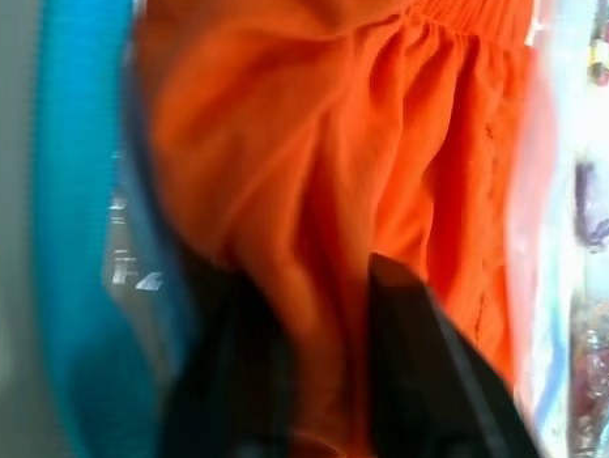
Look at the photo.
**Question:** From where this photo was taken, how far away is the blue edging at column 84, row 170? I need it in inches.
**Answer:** ~2.7 in

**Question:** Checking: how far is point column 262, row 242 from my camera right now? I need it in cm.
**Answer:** ~7.2 cm

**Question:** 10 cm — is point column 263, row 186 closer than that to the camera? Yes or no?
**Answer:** yes

